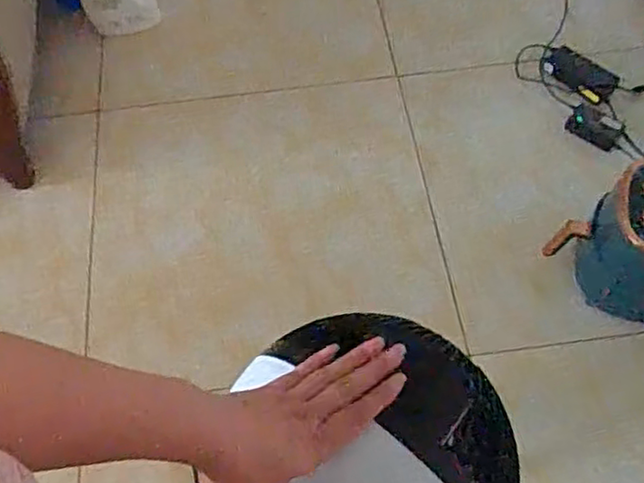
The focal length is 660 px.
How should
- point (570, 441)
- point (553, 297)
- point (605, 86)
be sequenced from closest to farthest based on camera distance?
point (570, 441) → point (553, 297) → point (605, 86)

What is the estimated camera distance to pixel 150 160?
1.558 meters

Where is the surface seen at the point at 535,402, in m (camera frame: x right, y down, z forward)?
(0.399, 0.300, 1.239)

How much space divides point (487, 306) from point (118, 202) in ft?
2.800

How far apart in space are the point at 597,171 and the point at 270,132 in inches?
28.64

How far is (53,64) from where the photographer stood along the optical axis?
166.4 centimetres

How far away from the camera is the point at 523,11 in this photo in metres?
1.640

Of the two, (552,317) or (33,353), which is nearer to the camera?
(33,353)

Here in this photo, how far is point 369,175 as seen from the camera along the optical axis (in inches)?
57.98

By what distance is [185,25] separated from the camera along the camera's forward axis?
1.767 m

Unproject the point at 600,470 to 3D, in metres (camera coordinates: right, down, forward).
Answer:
(0.481, 0.396, 1.146)

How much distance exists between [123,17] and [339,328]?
1409mm

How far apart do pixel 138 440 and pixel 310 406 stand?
123 mm

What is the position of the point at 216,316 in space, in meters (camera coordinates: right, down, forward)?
(-0.227, 0.161, 1.430)

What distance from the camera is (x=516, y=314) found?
1317 mm

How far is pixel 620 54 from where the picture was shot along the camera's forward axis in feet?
5.181

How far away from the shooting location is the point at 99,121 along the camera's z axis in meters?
1.603

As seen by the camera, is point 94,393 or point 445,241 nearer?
point 94,393

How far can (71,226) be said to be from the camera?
4.920 ft

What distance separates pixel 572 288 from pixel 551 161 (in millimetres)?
286

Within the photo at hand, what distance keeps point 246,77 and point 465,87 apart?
539mm

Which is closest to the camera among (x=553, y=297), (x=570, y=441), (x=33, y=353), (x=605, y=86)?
(x=33, y=353)

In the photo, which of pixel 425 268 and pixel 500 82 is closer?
pixel 425 268
